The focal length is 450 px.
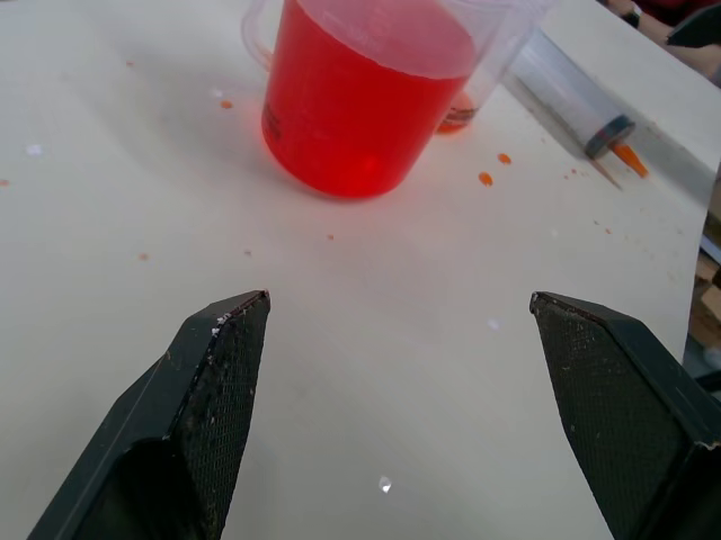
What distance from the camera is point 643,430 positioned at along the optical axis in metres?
0.065

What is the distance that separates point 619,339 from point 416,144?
0.148 metres

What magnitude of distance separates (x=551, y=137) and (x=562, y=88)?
0.038m

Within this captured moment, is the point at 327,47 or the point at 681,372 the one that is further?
the point at 327,47

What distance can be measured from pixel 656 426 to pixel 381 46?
14.1cm

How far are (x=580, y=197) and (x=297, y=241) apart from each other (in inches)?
8.47

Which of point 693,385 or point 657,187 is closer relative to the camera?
point 693,385

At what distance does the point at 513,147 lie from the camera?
314mm

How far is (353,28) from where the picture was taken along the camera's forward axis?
0.152 m

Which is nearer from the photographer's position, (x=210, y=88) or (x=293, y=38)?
(x=293, y=38)

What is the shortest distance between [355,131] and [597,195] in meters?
0.220

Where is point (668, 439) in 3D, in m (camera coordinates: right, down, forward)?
(0.043, 0.023, 0.060)

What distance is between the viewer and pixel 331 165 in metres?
0.199

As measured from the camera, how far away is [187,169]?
200 millimetres

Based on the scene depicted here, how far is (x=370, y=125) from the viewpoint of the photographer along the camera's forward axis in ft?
0.593

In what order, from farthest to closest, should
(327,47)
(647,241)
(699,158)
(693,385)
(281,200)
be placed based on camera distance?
(699,158)
(647,241)
(281,200)
(327,47)
(693,385)

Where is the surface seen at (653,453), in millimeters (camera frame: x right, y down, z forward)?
(42, 26, 63)

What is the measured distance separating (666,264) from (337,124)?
0.835ft

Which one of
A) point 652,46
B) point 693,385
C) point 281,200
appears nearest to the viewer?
point 693,385

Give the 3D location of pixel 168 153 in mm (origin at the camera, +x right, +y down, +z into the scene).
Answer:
(-87, -53, 201)

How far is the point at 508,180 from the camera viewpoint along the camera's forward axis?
0.288m

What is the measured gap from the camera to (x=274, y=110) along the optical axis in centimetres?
19.8

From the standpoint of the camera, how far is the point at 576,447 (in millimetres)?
82
